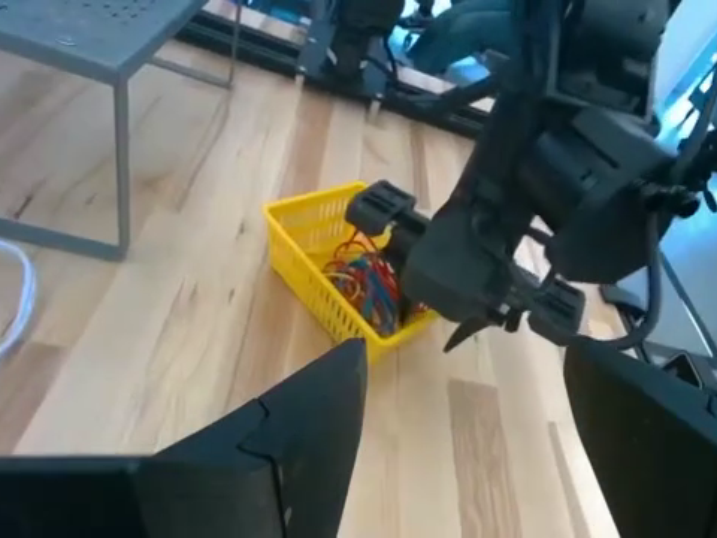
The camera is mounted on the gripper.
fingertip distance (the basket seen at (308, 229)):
34.3cm
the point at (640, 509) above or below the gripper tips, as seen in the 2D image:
below
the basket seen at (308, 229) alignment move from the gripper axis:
left 11.8cm, down 5.4cm
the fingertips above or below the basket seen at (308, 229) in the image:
below
